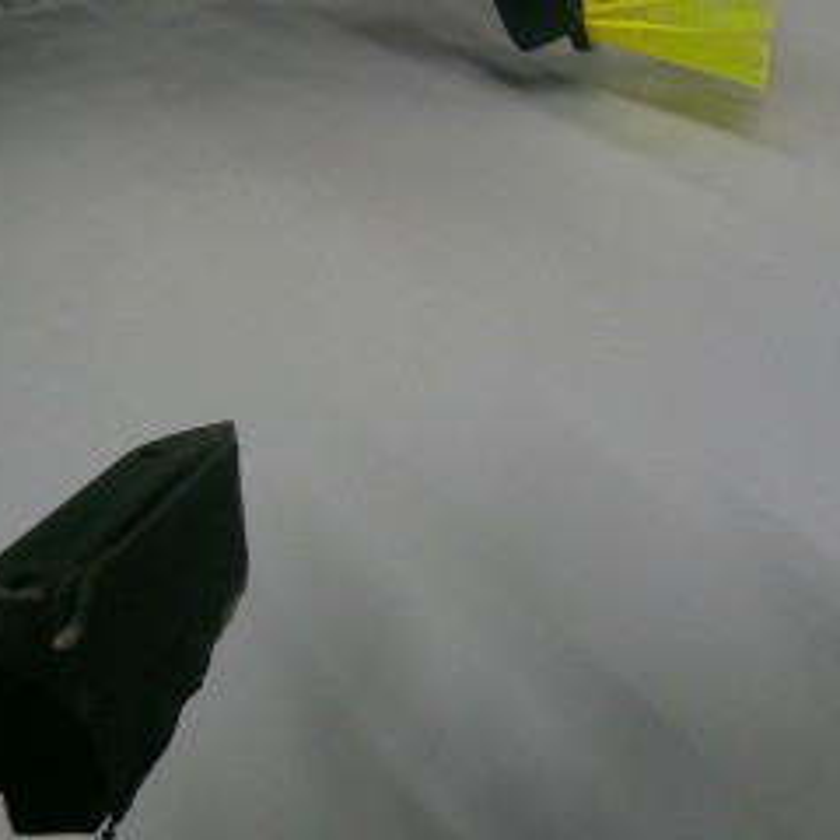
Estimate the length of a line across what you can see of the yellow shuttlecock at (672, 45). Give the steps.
True size ≈ 5.6 cm
Endpoints: (596, 45), (768, 45)
Size in pixels = 768 − 596 = 172 px
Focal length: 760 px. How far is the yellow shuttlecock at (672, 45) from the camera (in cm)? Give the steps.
Depth = focal length × true size / size in pixels = 760 × 5.6 / 172 = 24.7 cm
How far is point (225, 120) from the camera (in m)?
0.26
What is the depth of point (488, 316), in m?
0.19
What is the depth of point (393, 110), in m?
0.26
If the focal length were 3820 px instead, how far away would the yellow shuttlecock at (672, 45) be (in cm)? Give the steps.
Depth = focal length × true size / size in pixels = 3820 × 5.6 / 172 = 124.4 cm
